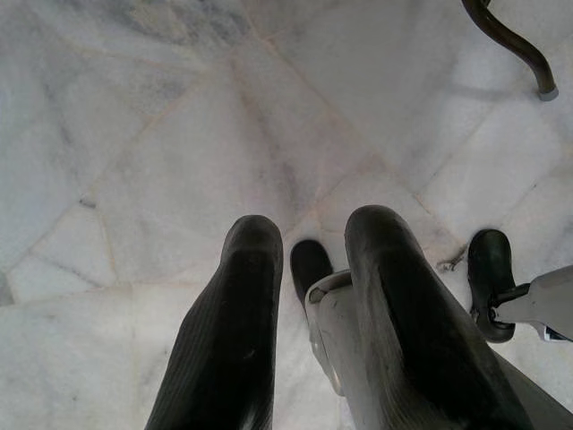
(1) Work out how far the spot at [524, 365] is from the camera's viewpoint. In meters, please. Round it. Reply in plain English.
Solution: Along the camera's viewing axis, the spot at [524, 365] is 0.65 m out.
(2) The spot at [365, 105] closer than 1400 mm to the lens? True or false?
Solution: true
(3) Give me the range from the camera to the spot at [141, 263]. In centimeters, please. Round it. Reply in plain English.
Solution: The range from the camera to the spot at [141, 263] is 65 cm.
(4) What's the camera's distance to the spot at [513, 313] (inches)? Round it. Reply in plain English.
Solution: Along the camera's viewing axis, the spot at [513, 313] is 21 in out.
